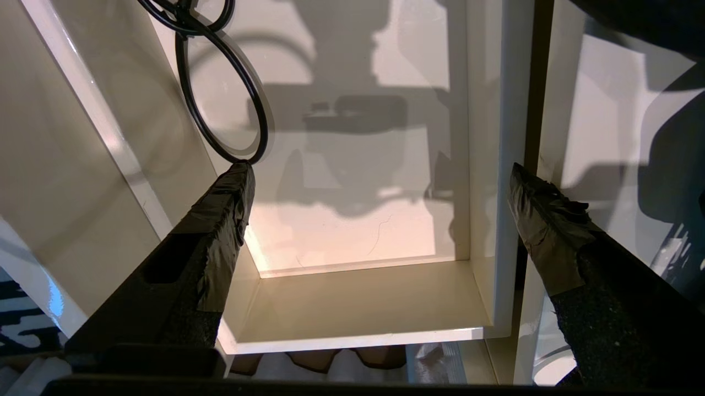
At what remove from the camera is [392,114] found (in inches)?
8.64

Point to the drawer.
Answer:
[358,297]

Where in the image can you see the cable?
[220, 82]
